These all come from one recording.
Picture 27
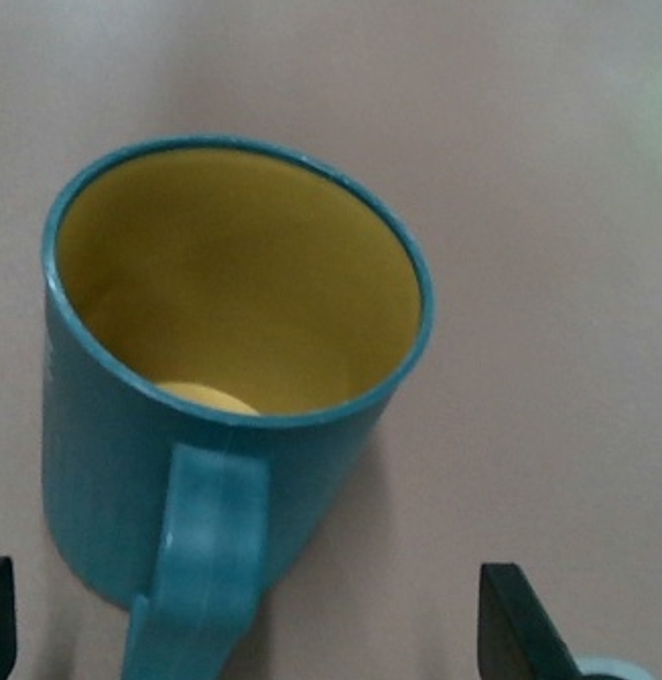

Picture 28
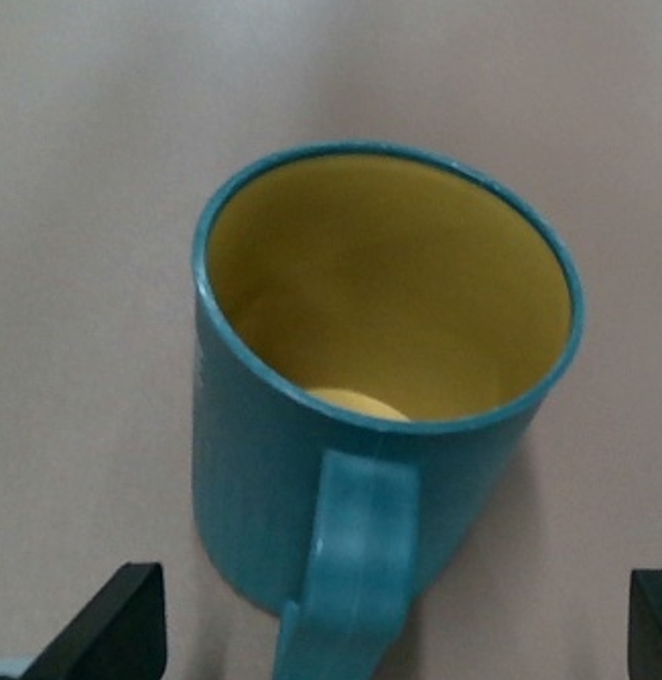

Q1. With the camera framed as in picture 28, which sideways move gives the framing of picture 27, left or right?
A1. Right

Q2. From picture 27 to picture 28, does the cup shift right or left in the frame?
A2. Right

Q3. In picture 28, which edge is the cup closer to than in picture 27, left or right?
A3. Right

